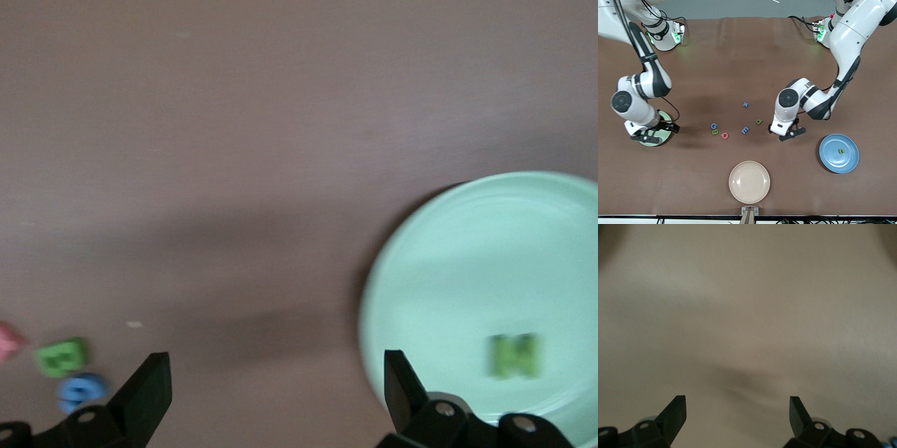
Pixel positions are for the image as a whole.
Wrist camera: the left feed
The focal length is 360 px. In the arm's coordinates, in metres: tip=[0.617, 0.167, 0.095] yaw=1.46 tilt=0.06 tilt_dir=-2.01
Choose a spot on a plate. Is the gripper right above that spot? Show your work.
Plate: at (450, 279)
Going straight down, the gripper lands at: (293, 294)
Gap right in the image: about 0.110 m
Gap up in the image: about 0.012 m
Image right, in the arm's axes = (cos(yaw), sin(yaw)) = (cos(1.46), sin(1.46)) = (0.111, 0.994)
Image up, in the arm's axes = (-sin(yaw), cos(yaw)) = (-0.994, 0.111)
Move = gap right * image right + gap up * image up = 0.110 * (0.111, 0.994) + 0.012 * (-0.994, 0.111) = (0.000, 0.111) m
Target = tip + move = (0.617, 0.167) + (0.000, 0.111) = (0.617, 0.278) m
Length of the move = sqrt(0.000^2 + 0.111^2) = 0.111 m
Lined up (within 0.02 m)? 0.111 >= 0.02, so no
